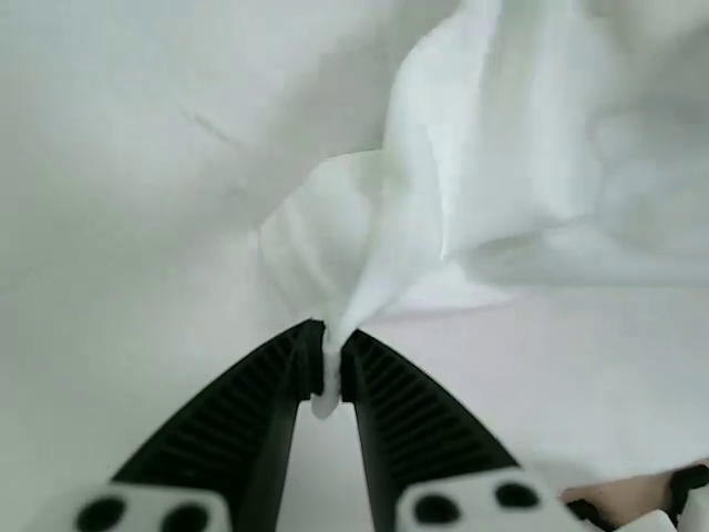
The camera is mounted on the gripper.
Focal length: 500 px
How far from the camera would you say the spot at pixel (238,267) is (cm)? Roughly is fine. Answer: 22 cm from the camera.
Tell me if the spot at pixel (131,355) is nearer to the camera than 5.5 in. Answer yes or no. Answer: no
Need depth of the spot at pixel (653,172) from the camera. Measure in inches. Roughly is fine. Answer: Looks like 7 in.
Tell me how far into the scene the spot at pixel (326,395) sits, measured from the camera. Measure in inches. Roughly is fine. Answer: Looks like 5 in.
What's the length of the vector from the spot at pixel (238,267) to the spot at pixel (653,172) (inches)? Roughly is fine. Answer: Around 7 in.
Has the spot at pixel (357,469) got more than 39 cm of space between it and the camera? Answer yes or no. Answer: no
